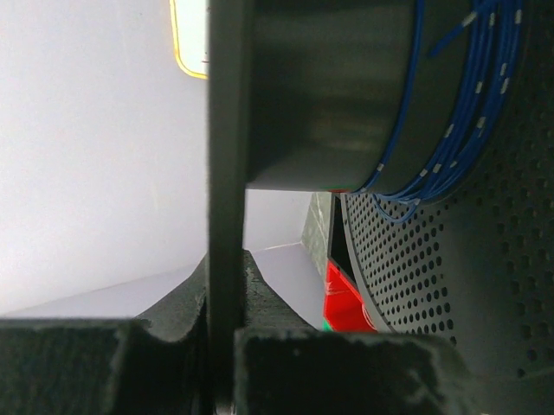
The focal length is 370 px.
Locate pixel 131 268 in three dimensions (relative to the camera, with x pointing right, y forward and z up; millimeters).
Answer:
(-305, 759, -128)

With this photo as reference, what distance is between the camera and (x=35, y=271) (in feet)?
2.216

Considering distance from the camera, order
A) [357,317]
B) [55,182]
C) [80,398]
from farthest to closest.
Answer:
[357,317]
[55,182]
[80,398]

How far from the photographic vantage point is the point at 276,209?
78.1 centimetres

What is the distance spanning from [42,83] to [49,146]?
9.8 cm

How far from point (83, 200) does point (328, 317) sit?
44.6 cm

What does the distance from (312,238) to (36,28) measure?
0.607m

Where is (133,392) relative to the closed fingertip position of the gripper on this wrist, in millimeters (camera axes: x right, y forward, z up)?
(4, -113, 0)

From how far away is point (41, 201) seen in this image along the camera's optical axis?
56.8 centimetres

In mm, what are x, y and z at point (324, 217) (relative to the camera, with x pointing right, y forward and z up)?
(90, 736, -19)

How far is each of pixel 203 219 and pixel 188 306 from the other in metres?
0.650

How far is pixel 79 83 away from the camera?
46.1 centimetres

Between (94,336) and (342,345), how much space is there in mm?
22

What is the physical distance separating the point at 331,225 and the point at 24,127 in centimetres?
44.2

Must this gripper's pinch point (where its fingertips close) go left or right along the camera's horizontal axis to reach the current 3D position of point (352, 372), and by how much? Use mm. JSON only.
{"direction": "right", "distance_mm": 24}

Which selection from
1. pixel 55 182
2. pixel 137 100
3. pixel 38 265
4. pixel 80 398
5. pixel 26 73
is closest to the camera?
pixel 80 398

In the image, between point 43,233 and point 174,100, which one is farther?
point 43,233

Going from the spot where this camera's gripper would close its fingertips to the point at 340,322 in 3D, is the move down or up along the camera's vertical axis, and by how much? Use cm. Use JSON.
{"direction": "down", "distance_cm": 16.6}

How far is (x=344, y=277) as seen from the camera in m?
0.530

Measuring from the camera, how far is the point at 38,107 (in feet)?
1.524

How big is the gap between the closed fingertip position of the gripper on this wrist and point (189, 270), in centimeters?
70.6

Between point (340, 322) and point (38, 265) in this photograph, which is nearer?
point (340, 322)

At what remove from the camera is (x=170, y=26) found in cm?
45.2

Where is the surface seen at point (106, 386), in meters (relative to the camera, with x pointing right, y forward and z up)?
(-0.014, 0.030, -0.015)

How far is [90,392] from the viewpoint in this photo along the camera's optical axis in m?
0.029

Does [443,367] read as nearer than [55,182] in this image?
Yes

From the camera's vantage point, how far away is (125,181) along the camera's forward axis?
1.954 feet
